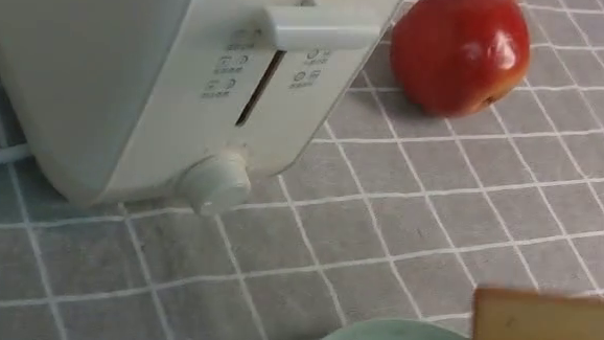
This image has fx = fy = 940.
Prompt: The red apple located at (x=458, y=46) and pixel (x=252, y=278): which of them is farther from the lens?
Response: the red apple located at (x=458, y=46)

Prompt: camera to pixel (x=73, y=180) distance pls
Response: 394 mm

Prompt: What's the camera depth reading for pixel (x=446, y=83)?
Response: 558 mm

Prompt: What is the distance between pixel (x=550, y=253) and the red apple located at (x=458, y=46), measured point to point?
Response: 142 mm

